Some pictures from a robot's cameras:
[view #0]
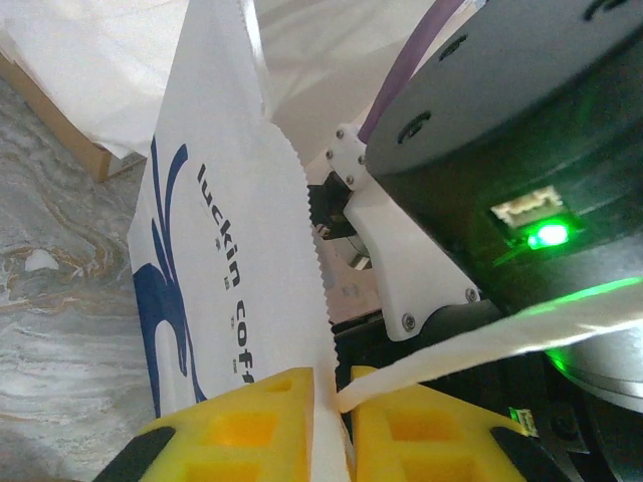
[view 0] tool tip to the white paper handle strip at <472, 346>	4 centimetres
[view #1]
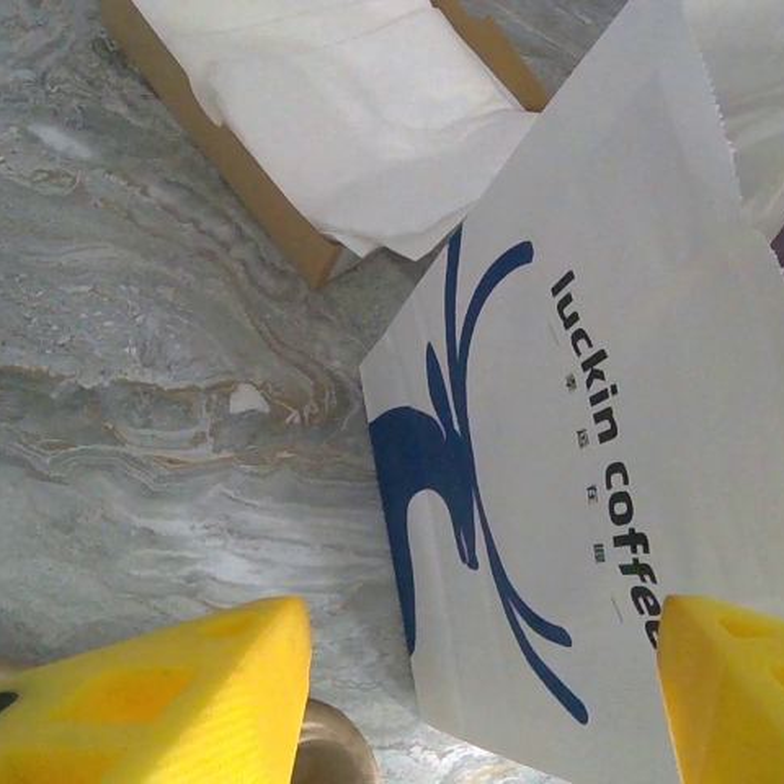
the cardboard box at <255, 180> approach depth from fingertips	31 centimetres
